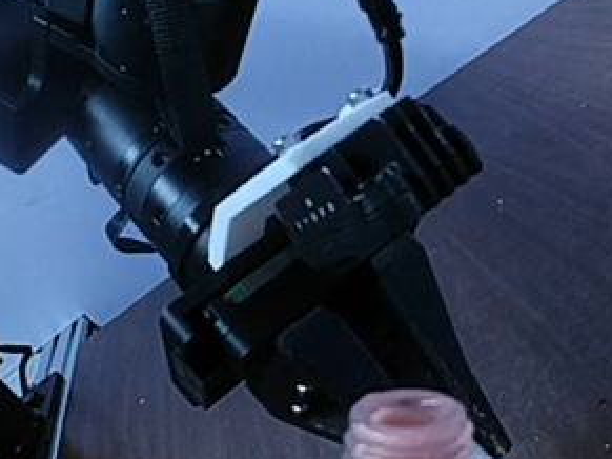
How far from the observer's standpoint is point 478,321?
0.39 metres

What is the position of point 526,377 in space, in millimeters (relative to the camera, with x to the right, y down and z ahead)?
(105, 72, 329)

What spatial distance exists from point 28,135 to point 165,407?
1.022ft

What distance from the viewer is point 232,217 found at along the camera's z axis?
0.650 feet

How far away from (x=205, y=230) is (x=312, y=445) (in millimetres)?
199

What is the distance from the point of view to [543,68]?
594 mm

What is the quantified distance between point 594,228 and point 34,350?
2.182ft

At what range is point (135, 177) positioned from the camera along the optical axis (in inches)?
9.84

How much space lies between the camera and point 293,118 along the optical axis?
2.474 ft

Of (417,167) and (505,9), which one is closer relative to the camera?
(417,167)

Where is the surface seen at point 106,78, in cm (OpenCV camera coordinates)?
(-7.2, -5.3, 24.5)

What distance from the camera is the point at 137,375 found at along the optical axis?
59.3 cm

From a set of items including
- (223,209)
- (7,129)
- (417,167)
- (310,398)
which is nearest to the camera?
(417,167)

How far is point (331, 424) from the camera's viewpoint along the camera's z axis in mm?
239

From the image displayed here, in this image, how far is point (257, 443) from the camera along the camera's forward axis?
0.42 meters

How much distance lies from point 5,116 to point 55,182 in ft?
1.72

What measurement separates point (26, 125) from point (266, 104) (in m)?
0.50

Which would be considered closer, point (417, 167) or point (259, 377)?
point (417, 167)

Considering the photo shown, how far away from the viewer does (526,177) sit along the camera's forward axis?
469 mm

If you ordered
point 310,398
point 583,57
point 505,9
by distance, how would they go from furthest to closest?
point 505,9 → point 583,57 → point 310,398

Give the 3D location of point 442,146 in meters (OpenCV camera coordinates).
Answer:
(0.030, -0.018, 0.156)

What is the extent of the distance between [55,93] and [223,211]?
0.10 m

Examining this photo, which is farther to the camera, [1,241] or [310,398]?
[1,241]
